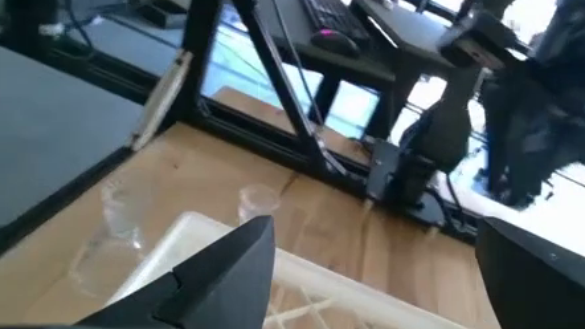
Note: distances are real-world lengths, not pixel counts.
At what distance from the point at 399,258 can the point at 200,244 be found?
1.187 feet

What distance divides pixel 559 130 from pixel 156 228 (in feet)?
1.28

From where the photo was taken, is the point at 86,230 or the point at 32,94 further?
the point at 32,94

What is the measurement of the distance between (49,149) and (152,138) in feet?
4.58

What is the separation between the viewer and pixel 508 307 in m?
0.09

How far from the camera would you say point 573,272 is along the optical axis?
2.68 inches

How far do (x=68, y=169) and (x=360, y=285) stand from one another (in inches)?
66.66

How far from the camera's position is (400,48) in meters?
1.06

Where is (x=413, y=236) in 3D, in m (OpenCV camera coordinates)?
(0.177, 0.105, 0.609)

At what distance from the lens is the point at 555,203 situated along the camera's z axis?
320.9 centimetres

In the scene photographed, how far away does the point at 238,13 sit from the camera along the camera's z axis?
22.43 inches

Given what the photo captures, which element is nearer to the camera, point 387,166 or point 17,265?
point 17,265

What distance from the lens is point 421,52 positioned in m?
1.04

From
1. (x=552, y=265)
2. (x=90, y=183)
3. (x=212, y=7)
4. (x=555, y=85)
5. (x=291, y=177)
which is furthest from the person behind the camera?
(x=291, y=177)

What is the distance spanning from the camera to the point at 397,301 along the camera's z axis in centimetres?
26.6

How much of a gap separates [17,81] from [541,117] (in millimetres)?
2322

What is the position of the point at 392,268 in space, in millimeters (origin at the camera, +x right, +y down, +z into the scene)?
(128, 132, 537)

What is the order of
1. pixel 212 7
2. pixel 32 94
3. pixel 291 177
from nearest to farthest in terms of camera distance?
pixel 212 7 → pixel 291 177 → pixel 32 94

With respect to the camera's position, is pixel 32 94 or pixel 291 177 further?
pixel 32 94

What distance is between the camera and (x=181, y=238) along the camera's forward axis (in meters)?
0.26

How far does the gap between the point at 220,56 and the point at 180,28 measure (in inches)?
111.35

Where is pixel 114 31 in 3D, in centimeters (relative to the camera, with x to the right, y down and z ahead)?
(-113.0, -85.5, 286.7)

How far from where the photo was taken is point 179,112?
2.106ft
